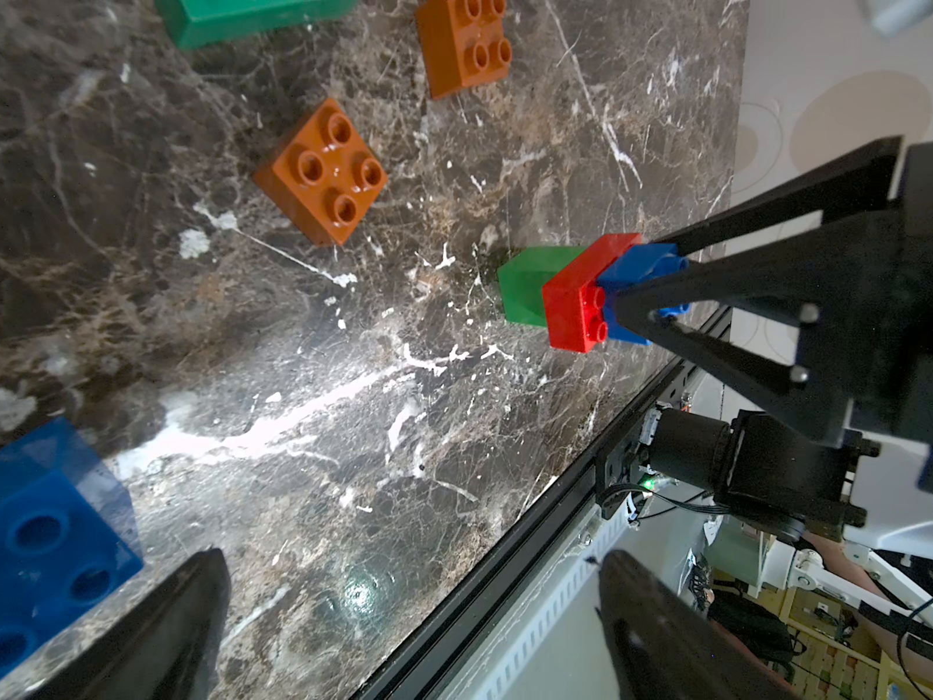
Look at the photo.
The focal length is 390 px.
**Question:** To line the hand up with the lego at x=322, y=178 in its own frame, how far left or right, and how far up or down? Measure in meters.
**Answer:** To line the gripper up with the lego at x=322, y=178 in its own frame, it should move 0.027 meters to the left and 0.077 meters up.

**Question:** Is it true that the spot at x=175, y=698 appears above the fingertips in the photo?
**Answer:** No.

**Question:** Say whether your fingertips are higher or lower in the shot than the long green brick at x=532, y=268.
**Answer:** The fingertips are lower in the shot.

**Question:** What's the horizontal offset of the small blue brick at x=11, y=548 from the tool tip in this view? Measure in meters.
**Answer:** The arm's lateral step to align the jaws with the small blue brick at x=11, y=548 is 0.078 meters to the left.

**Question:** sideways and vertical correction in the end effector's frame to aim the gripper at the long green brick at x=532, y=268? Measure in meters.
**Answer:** Aligning the claw with the long green brick at x=532, y=268 in the gripper frame takes 0.066 meters to the right and 0.030 meters up.

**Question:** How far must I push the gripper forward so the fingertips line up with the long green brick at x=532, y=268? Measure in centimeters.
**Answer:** In the pointing direction, the distance still to close between the jaws and the long green brick at x=532, y=268 is 14.2 centimeters.

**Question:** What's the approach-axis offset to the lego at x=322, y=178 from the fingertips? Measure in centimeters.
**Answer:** Moving straight along its axis, the tool tip reaches the level of the lego at x=322, y=178 after 7.2 centimeters.

